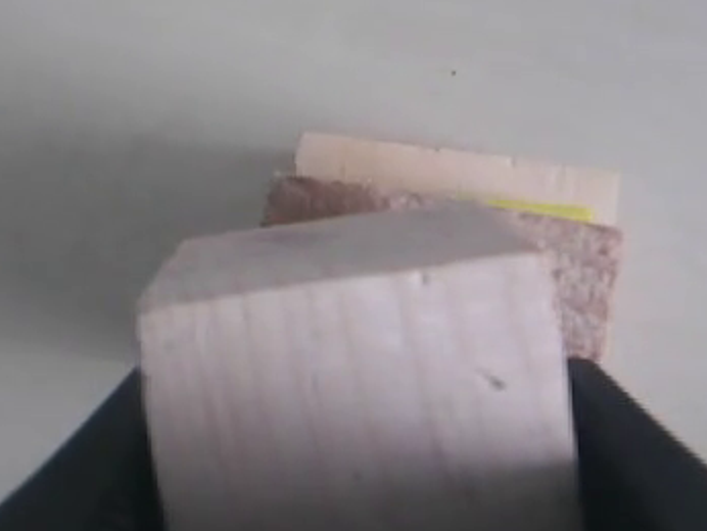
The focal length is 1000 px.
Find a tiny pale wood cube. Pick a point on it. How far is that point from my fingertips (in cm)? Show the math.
Where the fingertips would meet: pixel (366, 441), depth ≈ 12.0 cm
Tiny pale wood cube: pixel (360, 405), depth ≈ 9.4 cm
Forward = object depth - fingertip depth = 9.4 - 12.0 = -2.6 cm
Right of the fingertips ≈ -0.1 cm
Down from the fingertips ≈ -1.1 cm
Distance = √(forward² + right² + down²) = √((-2.6)² + (-0.1)² + (-1.1)²) = 2.8 cm
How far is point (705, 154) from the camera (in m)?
0.33
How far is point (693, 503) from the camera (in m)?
0.08
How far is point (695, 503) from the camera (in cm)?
8.3
